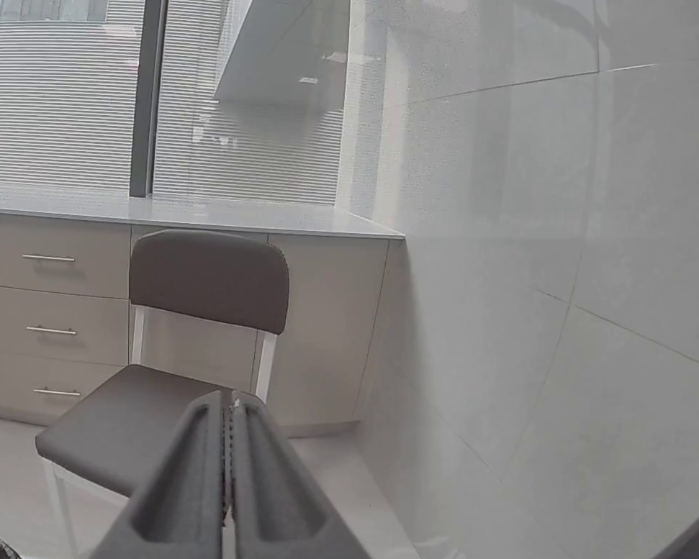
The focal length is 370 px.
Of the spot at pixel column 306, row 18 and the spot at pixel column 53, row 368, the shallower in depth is the spot at pixel column 53, row 368.
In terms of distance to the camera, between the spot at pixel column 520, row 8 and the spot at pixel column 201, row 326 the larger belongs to the spot at pixel column 201, row 326.
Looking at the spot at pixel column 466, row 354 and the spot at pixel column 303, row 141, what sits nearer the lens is the spot at pixel column 466, row 354.
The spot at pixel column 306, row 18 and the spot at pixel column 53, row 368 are 161.2 cm apart.
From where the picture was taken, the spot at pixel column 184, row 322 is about 99.7 cm away.
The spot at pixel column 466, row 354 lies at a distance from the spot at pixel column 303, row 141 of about 103.3 cm.
